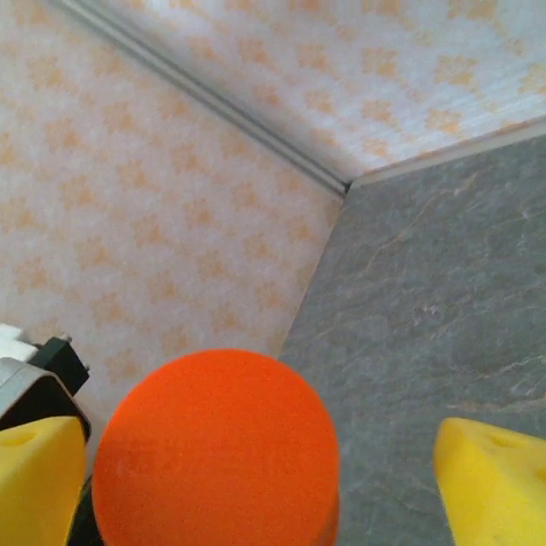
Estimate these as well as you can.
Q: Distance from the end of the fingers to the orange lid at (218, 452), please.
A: 10 millimeters in a straight line.
